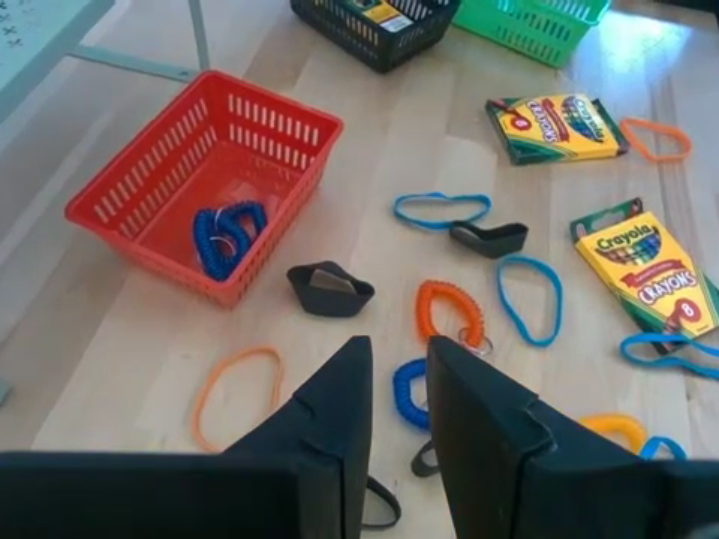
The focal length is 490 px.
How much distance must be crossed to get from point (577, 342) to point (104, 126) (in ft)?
1.302

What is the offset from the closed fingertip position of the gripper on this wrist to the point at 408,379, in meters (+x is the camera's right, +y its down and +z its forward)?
(0.021, 0.047, 0.188)

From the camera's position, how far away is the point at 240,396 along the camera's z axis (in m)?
0.287

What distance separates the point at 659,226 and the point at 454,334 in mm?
192

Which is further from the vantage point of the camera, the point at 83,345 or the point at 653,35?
the point at 653,35

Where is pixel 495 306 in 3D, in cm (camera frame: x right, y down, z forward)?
(9.4, 2.5, 33.6)

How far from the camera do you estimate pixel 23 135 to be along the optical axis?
1.237 ft

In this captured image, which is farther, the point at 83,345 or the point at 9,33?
the point at 83,345

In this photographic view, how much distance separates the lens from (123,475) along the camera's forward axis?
35 millimetres

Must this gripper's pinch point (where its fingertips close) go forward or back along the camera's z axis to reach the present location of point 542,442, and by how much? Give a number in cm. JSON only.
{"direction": "back", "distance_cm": 4.8}

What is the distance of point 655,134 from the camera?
450mm

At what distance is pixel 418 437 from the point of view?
0.284m

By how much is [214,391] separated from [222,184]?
0.160 m

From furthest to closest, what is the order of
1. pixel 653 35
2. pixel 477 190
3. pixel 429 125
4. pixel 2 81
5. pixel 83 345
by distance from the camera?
pixel 653 35 → pixel 429 125 → pixel 477 190 → pixel 83 345 → pixel 2 81

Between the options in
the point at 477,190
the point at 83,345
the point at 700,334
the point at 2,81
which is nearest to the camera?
the point at 2,81

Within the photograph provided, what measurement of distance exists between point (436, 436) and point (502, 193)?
328 mm

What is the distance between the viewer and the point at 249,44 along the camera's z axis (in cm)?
46.3

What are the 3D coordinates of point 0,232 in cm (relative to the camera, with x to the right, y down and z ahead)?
(-24.9, -2.6, 33.0)

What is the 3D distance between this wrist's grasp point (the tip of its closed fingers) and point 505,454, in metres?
0.048

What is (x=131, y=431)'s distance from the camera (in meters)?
0.270

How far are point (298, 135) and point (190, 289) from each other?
0.445 feet

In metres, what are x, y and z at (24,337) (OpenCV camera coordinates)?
(-0.207, 0.042, 0.293)

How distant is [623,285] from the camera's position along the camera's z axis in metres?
0.343

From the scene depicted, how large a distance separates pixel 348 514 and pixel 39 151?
0.414 m

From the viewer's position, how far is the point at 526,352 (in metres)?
0.320

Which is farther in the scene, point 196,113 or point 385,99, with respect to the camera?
point 385,99

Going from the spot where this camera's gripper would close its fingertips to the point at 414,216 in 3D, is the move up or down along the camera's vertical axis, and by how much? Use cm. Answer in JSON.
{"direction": "up", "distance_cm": 6.1}
